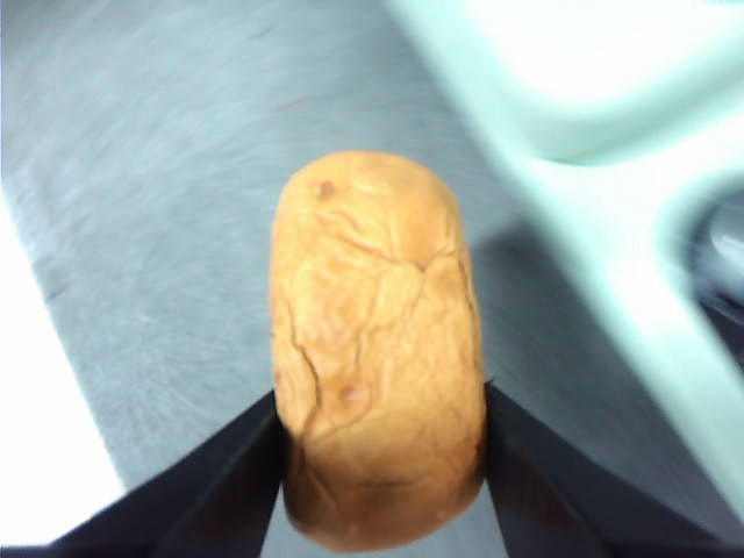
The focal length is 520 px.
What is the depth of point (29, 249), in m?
0.261
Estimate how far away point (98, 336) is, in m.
0.246
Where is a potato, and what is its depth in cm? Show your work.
Pixel: (376, 326)
Opposite edges: (273, 357), (480, 341)
Span in the image = √((480 − 273)² + (357 − 341)²) = 208 px
Actual span ≈ 4.2 cm
Depth = focal length × actual span ÷ span in the image = 520 × 4.2 ÷ 208 = 10.5 cm
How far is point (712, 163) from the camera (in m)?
0.159
